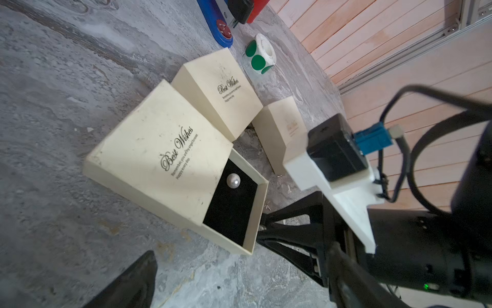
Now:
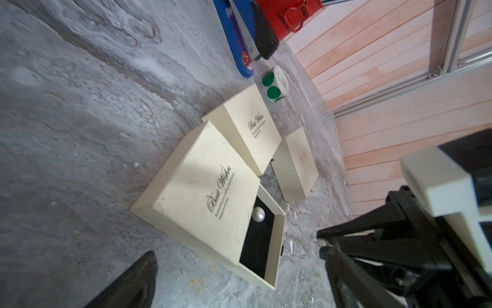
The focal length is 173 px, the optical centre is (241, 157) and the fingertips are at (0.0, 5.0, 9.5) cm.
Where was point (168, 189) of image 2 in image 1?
[107, 143]
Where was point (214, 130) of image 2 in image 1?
[170, 90]
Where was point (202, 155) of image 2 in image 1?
[154, 113]
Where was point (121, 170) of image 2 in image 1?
[71, 134]
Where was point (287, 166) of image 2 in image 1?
[274, 137]
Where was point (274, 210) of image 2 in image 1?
[256, 178]
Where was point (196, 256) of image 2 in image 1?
[165, 222]
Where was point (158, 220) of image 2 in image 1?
[102, 177]
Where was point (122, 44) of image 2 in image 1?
[69, 9]
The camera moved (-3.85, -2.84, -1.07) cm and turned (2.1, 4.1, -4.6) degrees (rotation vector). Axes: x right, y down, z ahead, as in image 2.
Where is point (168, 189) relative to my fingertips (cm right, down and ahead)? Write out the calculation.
In image 1: (107, 143)
Lens distortion: small
Corrected for the turn = (107, 143) rotated by (-2.1, -4.1, 4.6) degrees = (88, 137)
Parallax in x = 88 − 168 = -80 px
Pixels from centre = 88 − 241 = -153 px
Depth = (focal length × move right − pixels from centre × move ahead) ÷ parallax = (173 × (-3.85) − (-153) × (-1.07)) ÷ (-80) = (-666.05 − 163.71) ÷ (-80) = -829.76 ÷ (-80) = 10.4 cm
Right of the camera = (x − centre x) × depth ÷ focal length = (168 − 241) × 10.4 ÷ 173 = -4.4 cm
Down from the camera = (y − centre y) × depth ÷ focal length = (189 − 157) × 10.4 ÷ 173 = 1.9 cm
Offset = (right, down, depth) − fingertips = (-4.4, 1.9, 10.4) − (0.0, 5.0, 9.5) = (-4.4, -3.1, 0.9) cm
If I closed now, would that point be between the fingertips? no
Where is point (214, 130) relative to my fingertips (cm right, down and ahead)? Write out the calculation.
In image 1: (170, 90)
Lens distortion: small
Corrected for the turn = (170, 90) rotated by (-2.1, -4.1, 4.6) degrees = (162, 89)
Parallax in x = 162 − 214 = -52 px
Pixels from centre = 162 − 241 = -79 px
Depth = (focal length × move right − pixels from centre × move ahead) ÷ parallax = (173 × (-3.85) − (-79) × (-1.07)) ÷ (-52) = (-666.05 − 84.53) ÷ (-52) = -750.58 ÷ (-52) = 14.4 cm
Right of the camera ≈ -2.3 cm
Down from the camera ≈ -2.1 cm
Offset = (right, down, depth) − fingertips = (-2.3, -2.1, 14.4) − (0.0, 5.0, 9.5) = (-2.3, -7.1, 4.9) cm
If I closed now, would that point be between the fingertips? no
